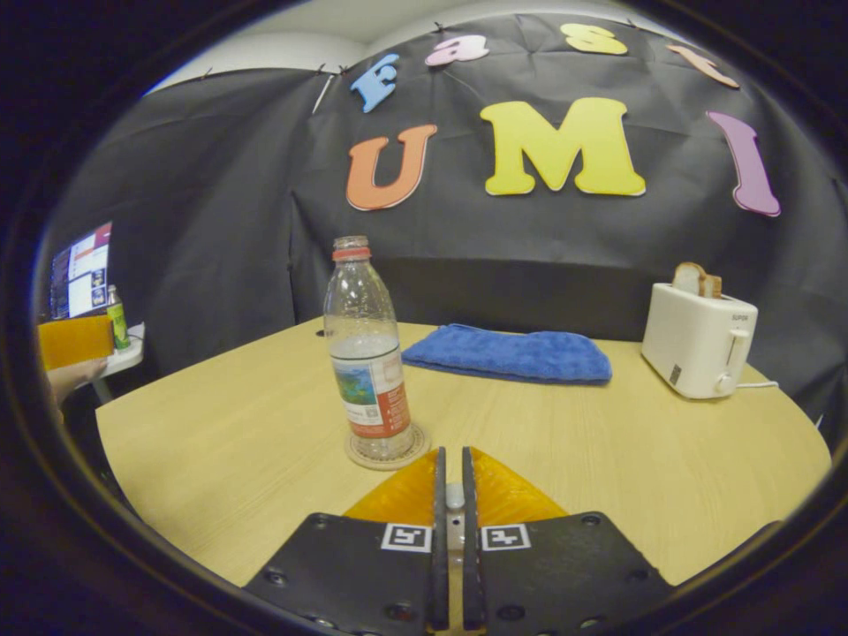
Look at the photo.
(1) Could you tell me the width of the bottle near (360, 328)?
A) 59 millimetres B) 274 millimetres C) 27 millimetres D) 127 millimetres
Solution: A) 59 millimetres
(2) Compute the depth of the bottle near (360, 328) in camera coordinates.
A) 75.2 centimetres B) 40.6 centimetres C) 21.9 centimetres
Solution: C) 21.9 centimetres
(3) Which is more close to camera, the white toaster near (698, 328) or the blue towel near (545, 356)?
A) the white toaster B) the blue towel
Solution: A) the white toaster
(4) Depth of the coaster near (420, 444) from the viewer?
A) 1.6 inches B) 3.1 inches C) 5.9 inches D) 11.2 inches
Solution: D) 11.2 inches
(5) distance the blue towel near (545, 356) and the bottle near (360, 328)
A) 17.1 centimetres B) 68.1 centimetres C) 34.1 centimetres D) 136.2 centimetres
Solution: C) 34.1 centimetres
